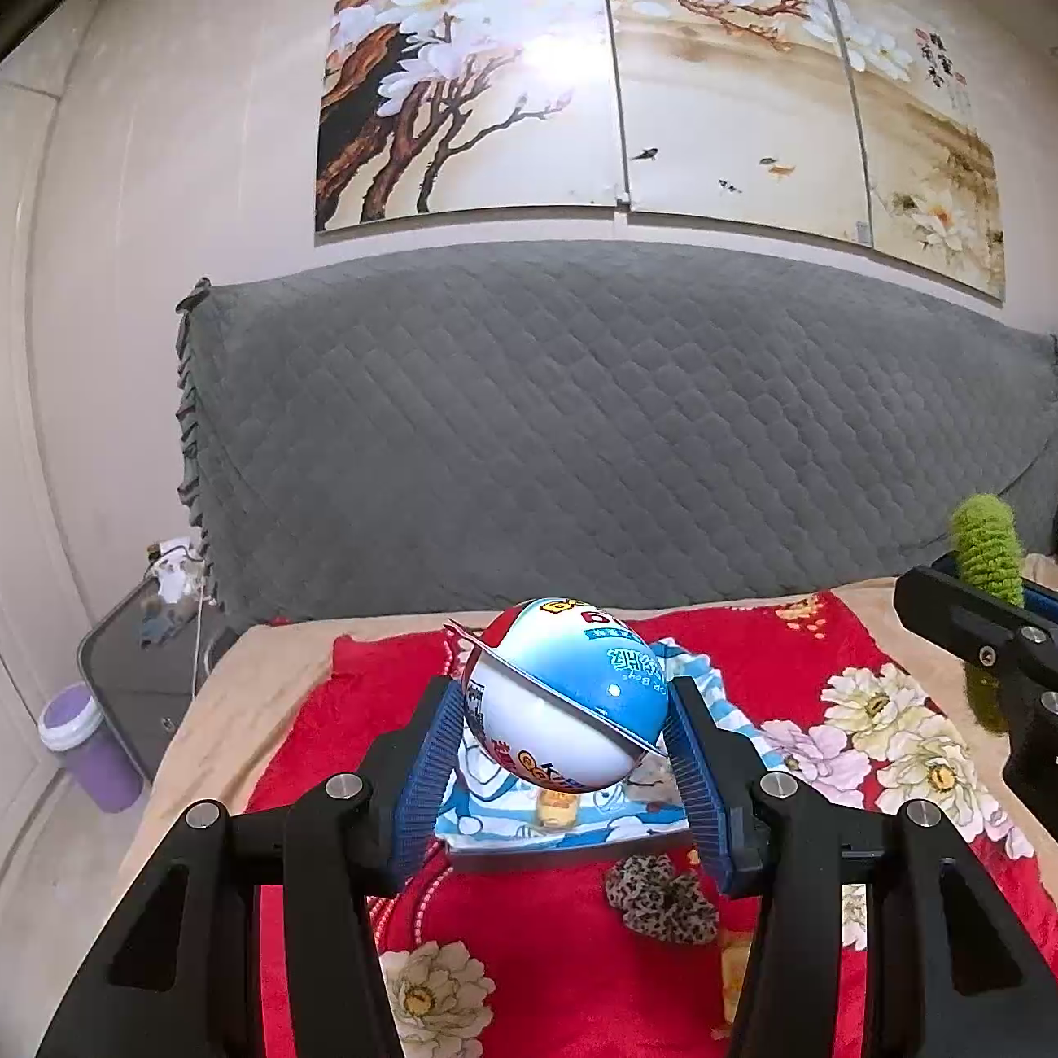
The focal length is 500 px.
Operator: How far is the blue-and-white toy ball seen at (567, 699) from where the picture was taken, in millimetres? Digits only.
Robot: 98
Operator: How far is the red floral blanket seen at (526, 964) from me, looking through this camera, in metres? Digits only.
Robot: 0.31
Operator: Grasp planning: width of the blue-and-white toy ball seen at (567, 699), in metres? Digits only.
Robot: 0.05
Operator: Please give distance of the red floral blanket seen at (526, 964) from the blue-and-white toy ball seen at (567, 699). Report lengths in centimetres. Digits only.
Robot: 38
